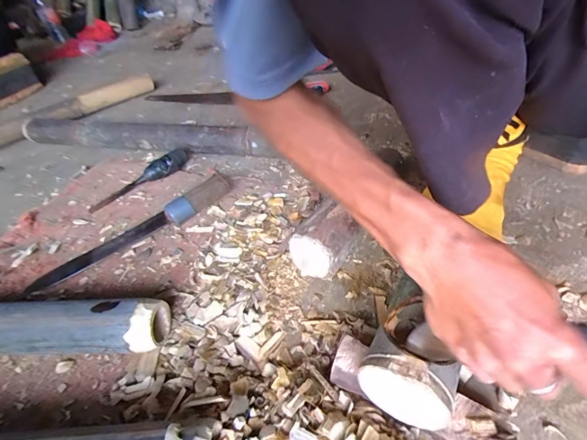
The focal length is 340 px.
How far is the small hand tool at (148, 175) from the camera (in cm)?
64.6
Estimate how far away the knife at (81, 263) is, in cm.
53.2
